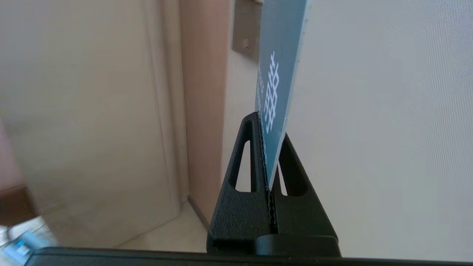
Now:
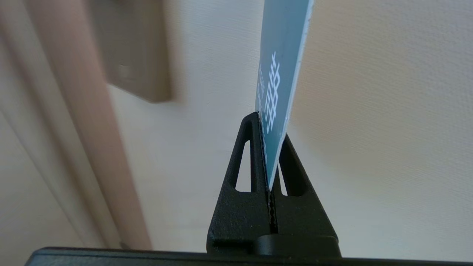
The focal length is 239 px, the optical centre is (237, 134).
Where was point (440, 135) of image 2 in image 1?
[409, 72]
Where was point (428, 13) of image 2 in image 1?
[402, 11]
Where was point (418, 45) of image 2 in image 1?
[399, 26]
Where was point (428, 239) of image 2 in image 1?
[405, 140]
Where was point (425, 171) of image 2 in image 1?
[402, 94]
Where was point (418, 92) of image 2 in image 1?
[399, 49]
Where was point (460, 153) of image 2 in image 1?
[417, 81]
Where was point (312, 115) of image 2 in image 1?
[349, 65]
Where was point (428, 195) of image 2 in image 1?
[404, 110]
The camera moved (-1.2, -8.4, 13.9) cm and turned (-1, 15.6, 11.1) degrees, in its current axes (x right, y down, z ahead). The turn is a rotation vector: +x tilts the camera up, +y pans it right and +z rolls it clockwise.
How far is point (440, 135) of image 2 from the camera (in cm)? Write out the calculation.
Same point in image 1: (409, 72)
Lens distortion: small
Corrected for the turn = (409, 72) rotated by (1, -15.6, -11.1) degrees = (313, 54)
Shift in x = 313 - 440 = -127 px
Pixels from centre = 313 - 237 = 76 px
Depth = (focal length × move right - pixels from centre × move ahead) / shift = (239 × (-1.2) - 76 × 13.9) / (-127) = (-286.8 - 1056.4) / (-127) = -1343.2 / (-127) = 10.6 cm
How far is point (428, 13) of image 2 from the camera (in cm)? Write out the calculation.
Same point in image 1: (402, 11)
Lens distortion: small
Corrected for the turn = (402, 11) rotated by (1, -15.6, -11.1) degrees = (298, 0)
Shift in x = 298 - 428 = -130 px
Pixels from centre = 298 - 237 = 61 px
Depth = (focal length × move right - pixels from centre × move ahead) / shift = (239 × (-1.2) - 61 × 13.9) / (-130) = (-286.8 - 847.9) / (-130) = -1134.7 / (-130) = 8.7 cm
